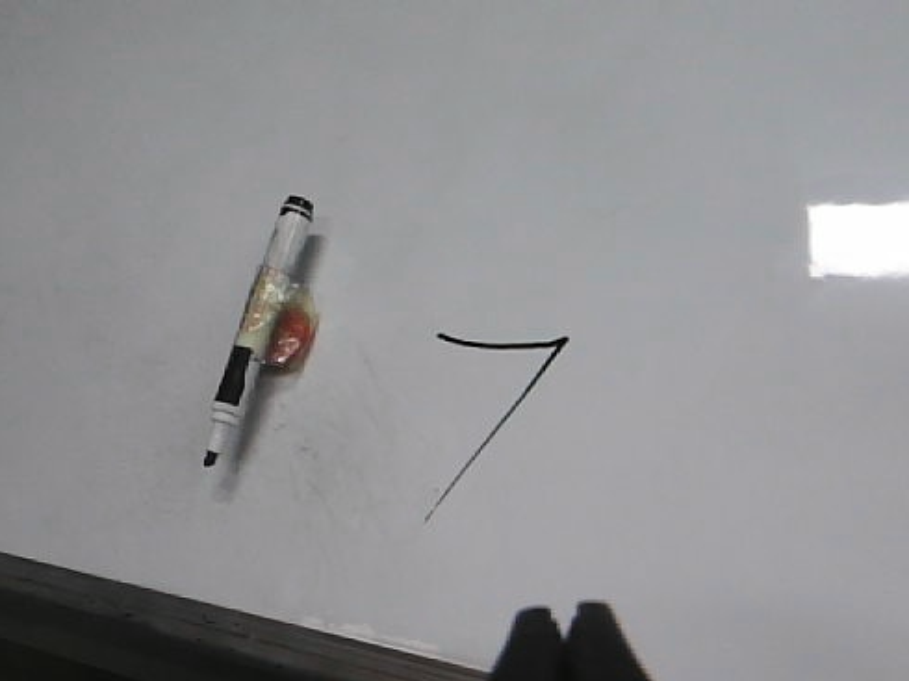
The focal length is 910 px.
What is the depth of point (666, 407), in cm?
36.6
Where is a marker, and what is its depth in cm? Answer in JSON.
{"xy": [286, 242], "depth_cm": 44.3}
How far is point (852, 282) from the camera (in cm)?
35.3
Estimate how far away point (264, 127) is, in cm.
50.3
